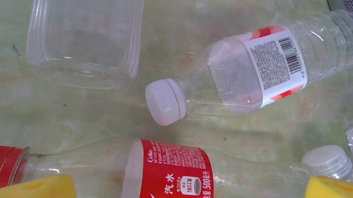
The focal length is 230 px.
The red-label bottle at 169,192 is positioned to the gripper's left.
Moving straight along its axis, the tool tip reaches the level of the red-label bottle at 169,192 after 21 millimetres.
